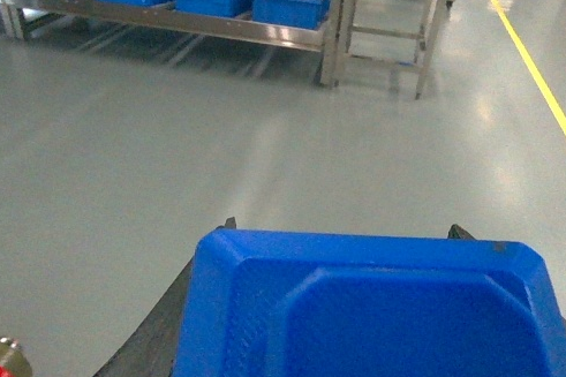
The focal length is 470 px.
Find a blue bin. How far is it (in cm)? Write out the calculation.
Position in the image: (484, 333)
Edges: (183, 318), (561, 318)
Size in the image = 561 - 183 = 378 px
Physical size ≈ 5.3 cm
Distance from the camera = focal length * physical size / size in the image = 470 * 5.3 / 378 = 6.6 cm
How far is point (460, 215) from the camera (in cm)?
178.2
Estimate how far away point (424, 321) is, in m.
0.061
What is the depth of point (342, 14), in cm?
248.2
